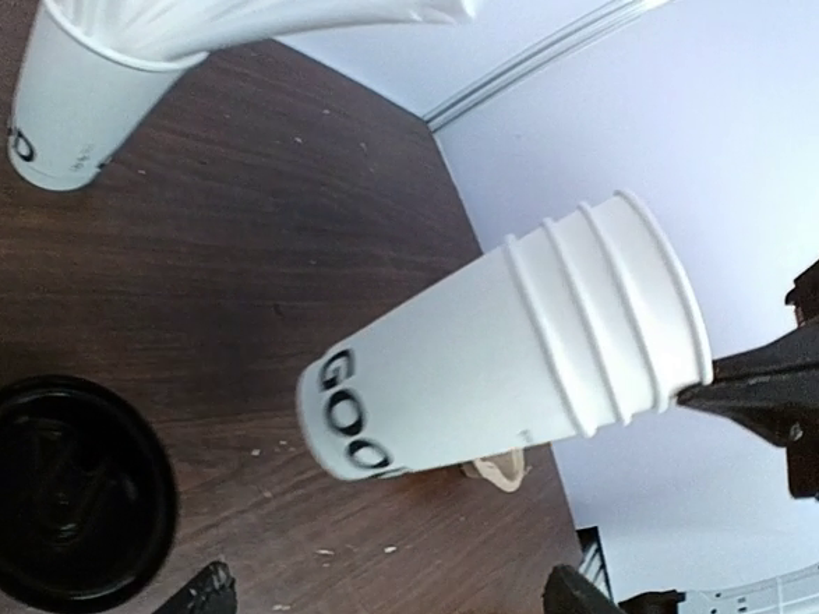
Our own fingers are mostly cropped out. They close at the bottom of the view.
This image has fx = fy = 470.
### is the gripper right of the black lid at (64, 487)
yes

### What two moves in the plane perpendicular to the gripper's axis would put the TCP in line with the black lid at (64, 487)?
0.126 m to the left; 0.023 m down

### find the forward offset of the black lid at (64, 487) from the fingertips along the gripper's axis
about 0.048 m

